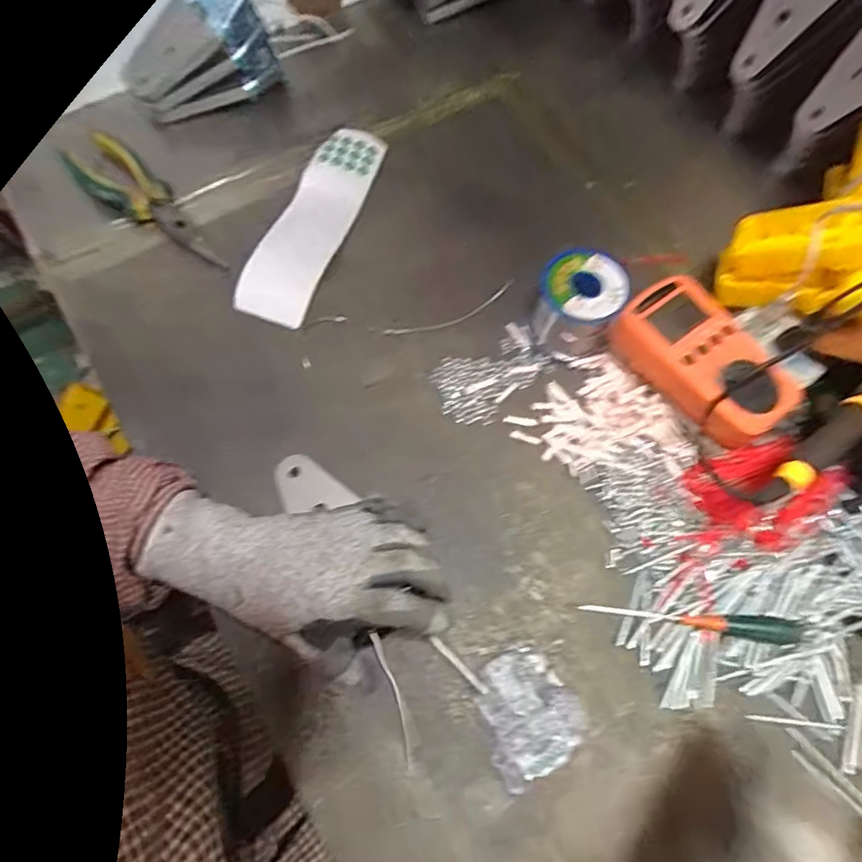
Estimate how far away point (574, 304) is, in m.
0.410
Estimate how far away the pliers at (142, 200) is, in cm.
49.7
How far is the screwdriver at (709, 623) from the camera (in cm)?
37.9
